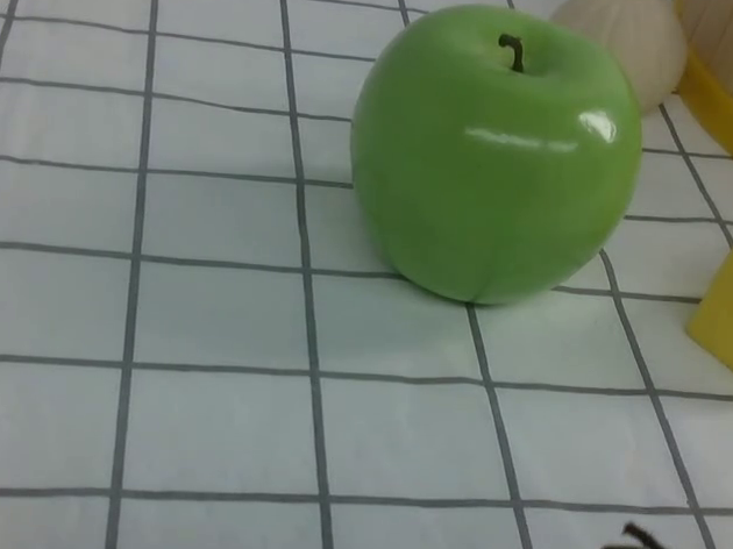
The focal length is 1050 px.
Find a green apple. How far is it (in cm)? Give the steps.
Pixel: (498, 113)
Endpoints: (445, 296), (537, 19)
Span in the image = sqrt((537 - 445)**2 + (296 - 19)**2) = 292 px
True span ~ 7.7 cm
Depth = focal length * true span / span in the image = 1050 * 7.7 / 292 = 27.7 cm
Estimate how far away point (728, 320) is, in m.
0.30
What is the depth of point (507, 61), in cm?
26.6
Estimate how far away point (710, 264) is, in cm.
33.8
